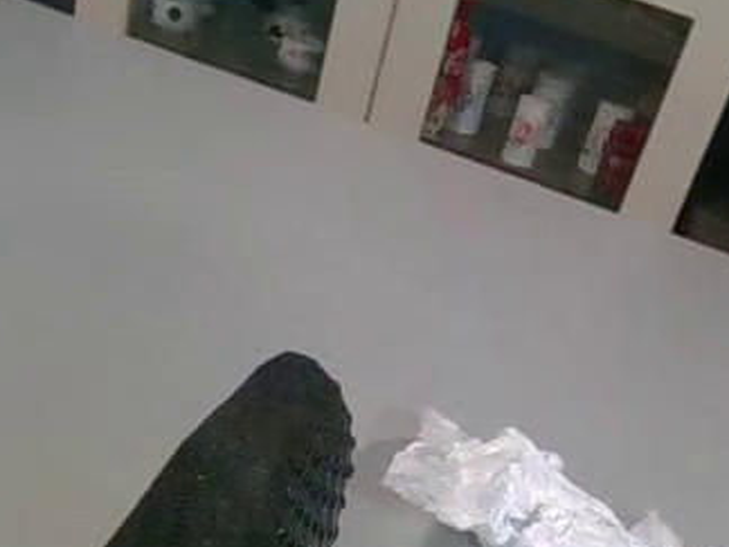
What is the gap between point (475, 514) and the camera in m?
0.237

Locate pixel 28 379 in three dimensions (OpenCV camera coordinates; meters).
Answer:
(-0.097, 0.031, 0.278)

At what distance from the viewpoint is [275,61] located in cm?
118.0

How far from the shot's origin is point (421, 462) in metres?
0.245

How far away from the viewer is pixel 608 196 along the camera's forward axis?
3.456 feet

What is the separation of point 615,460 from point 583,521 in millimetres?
66

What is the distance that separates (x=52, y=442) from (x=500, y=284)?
233 millimetres

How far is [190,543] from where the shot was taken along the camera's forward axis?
6.8 centimetres

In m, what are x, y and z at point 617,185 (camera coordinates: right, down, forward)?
(0.294, -0.102, 1.044)

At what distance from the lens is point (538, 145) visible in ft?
3.561

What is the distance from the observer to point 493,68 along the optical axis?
1081 mm

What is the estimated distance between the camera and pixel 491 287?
0.424 meters

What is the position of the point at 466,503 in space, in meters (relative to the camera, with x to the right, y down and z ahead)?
(0.027, 0.061, 0.239)

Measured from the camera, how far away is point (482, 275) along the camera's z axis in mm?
436
